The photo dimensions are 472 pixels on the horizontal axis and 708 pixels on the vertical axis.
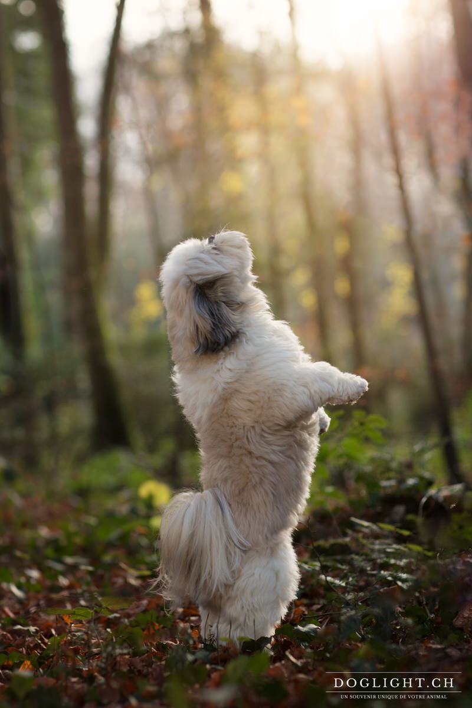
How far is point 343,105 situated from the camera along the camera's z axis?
17.5 m

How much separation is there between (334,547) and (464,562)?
4.44ft

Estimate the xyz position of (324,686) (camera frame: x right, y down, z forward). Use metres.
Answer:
(0.43, 1.60, 3.08)

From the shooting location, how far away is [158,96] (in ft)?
64.4

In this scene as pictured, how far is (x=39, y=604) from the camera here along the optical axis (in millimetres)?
5520

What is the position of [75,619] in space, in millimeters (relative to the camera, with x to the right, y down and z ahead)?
(-1099, 1817, 4367)

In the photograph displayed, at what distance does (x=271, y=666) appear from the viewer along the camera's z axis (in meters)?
3.46

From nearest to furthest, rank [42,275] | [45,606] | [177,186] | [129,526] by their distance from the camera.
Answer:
[45,606], [129,526], [177,186], [42,275]

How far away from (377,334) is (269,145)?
40.5 feet

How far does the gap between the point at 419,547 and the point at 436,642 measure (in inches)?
32.9

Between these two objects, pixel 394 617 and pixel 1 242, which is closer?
pixel 394 617

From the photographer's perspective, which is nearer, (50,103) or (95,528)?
(95,528)

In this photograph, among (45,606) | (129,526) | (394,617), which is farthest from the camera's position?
(129,526)

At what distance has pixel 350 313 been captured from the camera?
18734 mm

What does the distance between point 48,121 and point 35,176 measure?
6.59ft

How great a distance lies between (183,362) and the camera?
401cm

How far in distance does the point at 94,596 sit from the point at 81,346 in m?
11.2

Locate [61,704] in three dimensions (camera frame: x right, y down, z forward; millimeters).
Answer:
(-820, 1642, 2996)

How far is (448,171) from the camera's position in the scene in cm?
2289

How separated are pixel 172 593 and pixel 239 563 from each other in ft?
1.77

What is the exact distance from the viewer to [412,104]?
1527 centimetres

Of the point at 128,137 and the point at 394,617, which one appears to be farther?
the point at 128,137

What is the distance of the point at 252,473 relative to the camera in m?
3.80
